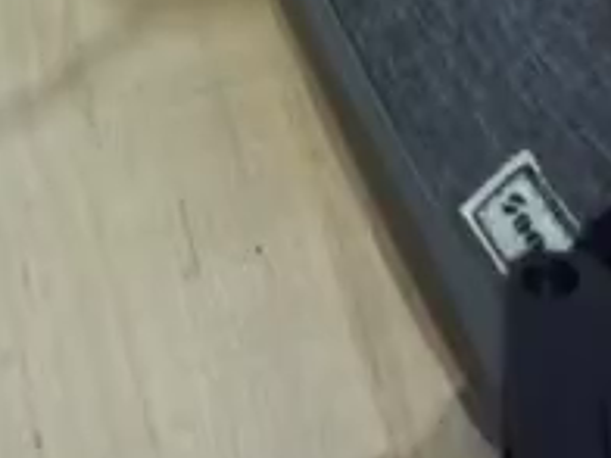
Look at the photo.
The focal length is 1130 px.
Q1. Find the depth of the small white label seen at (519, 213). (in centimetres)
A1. 21.5

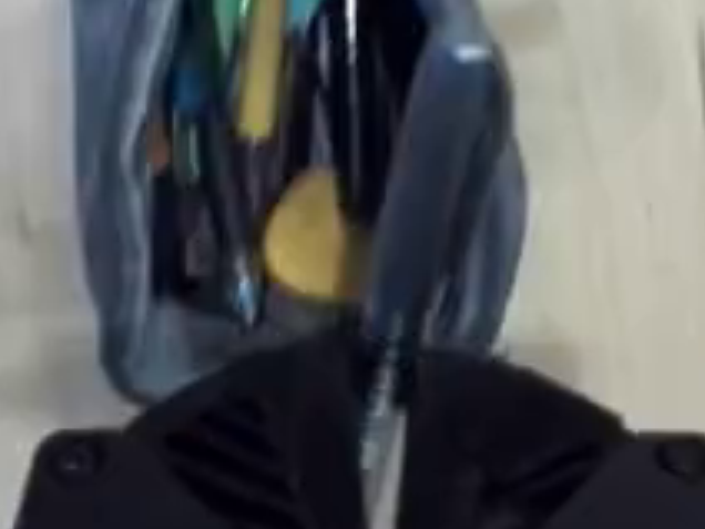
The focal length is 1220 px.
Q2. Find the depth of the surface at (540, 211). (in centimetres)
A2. 37.1

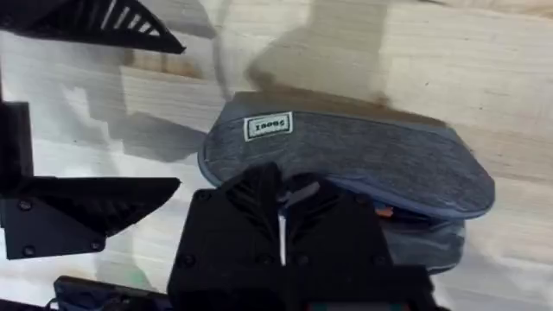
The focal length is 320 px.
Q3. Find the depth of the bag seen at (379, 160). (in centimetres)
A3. 21.1

